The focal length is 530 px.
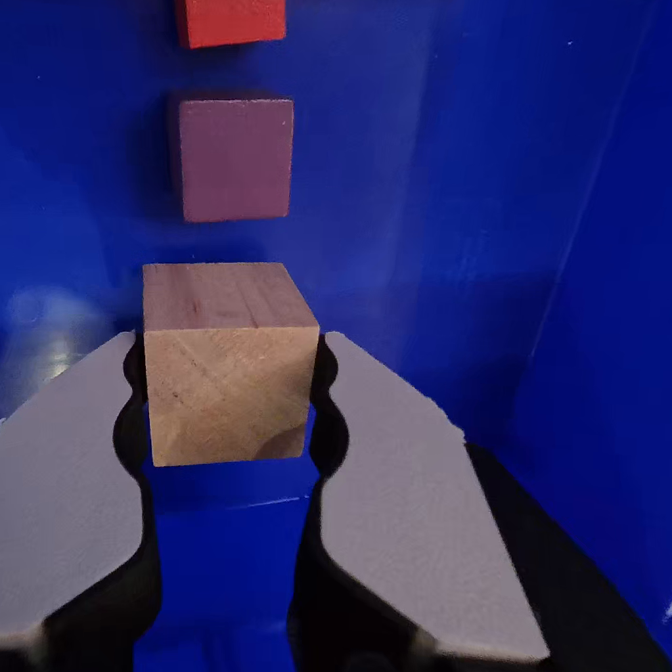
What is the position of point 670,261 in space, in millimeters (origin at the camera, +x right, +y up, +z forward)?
(88, 19, 171)

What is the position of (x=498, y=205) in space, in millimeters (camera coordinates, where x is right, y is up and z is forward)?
(46, 39, 181)

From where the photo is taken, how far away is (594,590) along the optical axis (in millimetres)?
74

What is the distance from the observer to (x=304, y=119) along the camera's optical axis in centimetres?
14.6

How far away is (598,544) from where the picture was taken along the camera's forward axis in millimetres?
200

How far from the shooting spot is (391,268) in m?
0.177

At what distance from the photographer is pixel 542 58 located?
16.4 centimetres

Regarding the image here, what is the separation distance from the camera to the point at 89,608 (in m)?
0.058

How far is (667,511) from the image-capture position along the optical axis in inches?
6.97

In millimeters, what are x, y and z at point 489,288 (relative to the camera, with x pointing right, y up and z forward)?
(48, 15, 195)

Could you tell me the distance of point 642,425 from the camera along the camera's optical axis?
18.2 cm

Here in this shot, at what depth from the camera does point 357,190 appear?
0.161 meters
